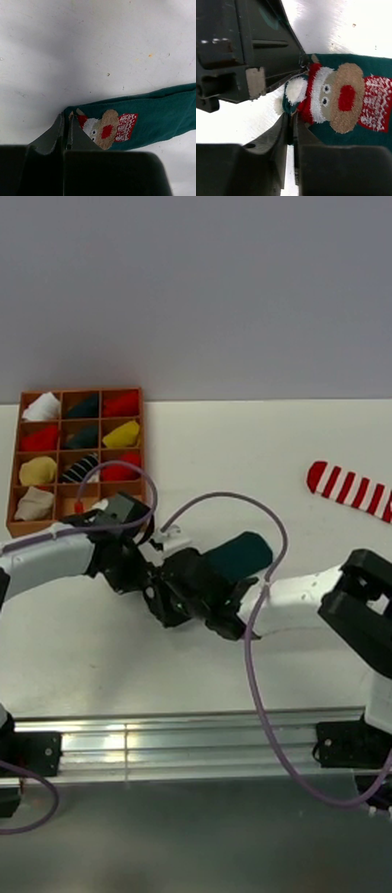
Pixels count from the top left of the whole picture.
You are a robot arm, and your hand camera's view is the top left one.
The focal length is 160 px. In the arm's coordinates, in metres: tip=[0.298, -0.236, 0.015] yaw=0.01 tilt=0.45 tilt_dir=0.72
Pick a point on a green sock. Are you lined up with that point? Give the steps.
Green sock: at (161, 112)
Where the gripper would land: (66, 112)
Offset right in the image ≈ 0.111 m
Offset up in the image ≈ -0.017 m
Image right, in the arm's axes = (cos(yaw), sin(yaw)) = (cos(0.01), sin(0.01)) = (1.000, 0.010)
Image up, in the arm's axes = (-sin(yaw), cos(yaw)) = (-0.010, 1.000)
Move = offset right × image right + offset up × image up = 0.111 × (1.000, 0.010) + (-0.017) × (-0.010, 1.000) = (0.111, -0.016) m
New position = tip + move = (0.298, -0.236) + (0.111, -0.016) = (0.409, -0.252) m
Length of the move = √(0.111² + (-0.016)²) = 0.112 m
Lined up (within 0.02 m)? 0.112 ≥ 0.02, so no
